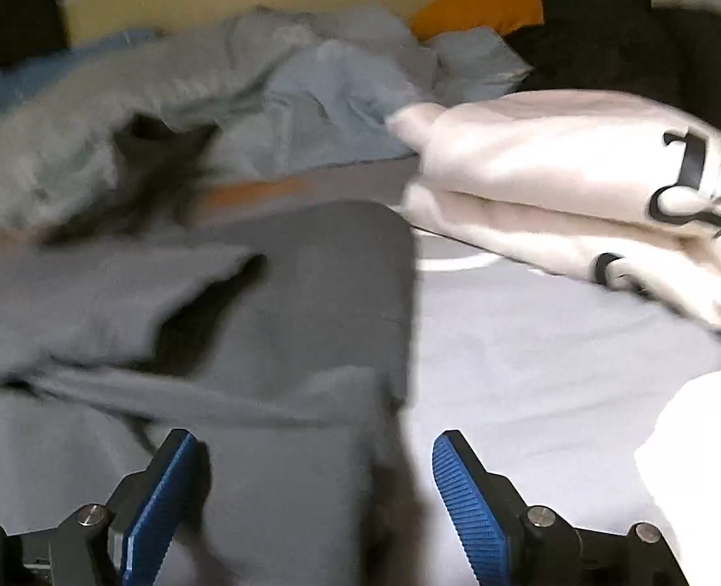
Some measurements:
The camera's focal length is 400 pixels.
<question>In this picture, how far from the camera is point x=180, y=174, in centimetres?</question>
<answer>43.7 centimeters</answer>
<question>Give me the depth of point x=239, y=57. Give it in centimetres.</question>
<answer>63.7 centimeters</answer>
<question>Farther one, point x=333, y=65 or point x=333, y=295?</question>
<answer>point x=333, y=65</answer>
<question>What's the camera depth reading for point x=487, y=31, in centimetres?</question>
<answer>62.7 centimeters</answer>
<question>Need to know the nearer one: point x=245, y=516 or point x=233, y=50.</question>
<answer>point x=245, y=516</answer>
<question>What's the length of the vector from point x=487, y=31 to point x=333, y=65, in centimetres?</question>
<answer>35.4 centimeters</answer>
